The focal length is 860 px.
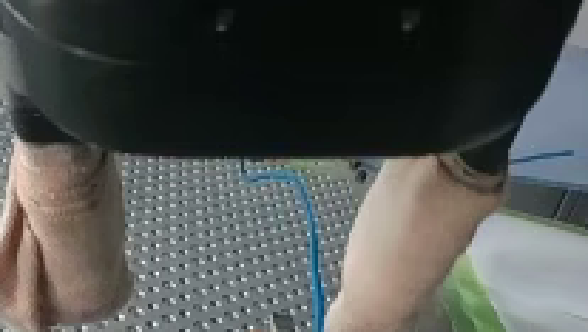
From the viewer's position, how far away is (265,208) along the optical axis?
700 mm

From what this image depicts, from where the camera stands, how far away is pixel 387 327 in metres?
0.154

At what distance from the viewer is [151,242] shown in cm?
58.0

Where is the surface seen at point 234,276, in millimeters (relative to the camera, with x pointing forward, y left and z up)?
(573, 39, -74)

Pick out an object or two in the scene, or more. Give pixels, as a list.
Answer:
- blue cable (319, 285)

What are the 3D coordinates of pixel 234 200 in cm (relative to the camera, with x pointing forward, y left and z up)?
(69.2, 4.8, -2.7)

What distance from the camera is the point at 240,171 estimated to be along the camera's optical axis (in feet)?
2.488

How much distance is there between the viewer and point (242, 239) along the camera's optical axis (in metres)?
0.630

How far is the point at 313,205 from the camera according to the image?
0.738m

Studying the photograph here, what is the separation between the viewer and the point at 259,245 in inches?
24.92

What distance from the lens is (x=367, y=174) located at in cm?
85.5
